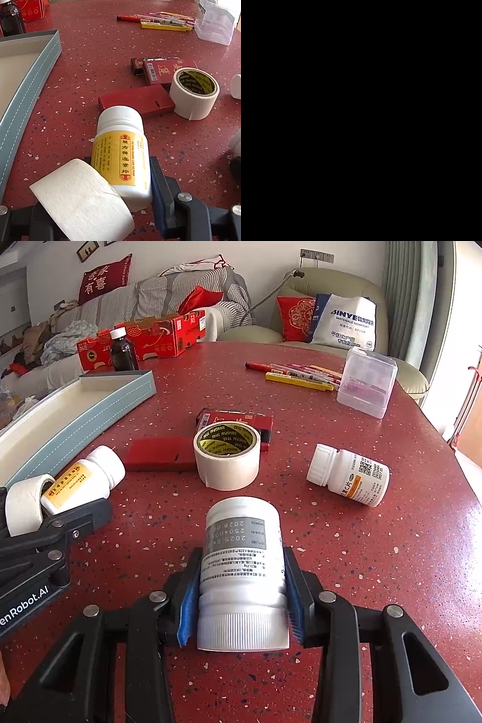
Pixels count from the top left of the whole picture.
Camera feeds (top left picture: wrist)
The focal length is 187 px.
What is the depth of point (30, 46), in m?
0.239
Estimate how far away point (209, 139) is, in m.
0.157
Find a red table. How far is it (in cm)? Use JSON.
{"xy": [94, 36], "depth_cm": 29.3}
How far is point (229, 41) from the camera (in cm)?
29.6
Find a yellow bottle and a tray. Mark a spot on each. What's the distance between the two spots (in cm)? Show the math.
Yellow bottle: at (121, 151), depth: about 9.5 cm
Tray: at (45, 60), depth: about 19.6 cm
Offset across the image: about 11.8 cm
Depth offset = 19.6 - 9.5 = 10.1 cm
Distance = sqrt(offset across the image^2 + depth offset^2) = sqrt(11.8^2 + 10.1^2) = 15.5 cm
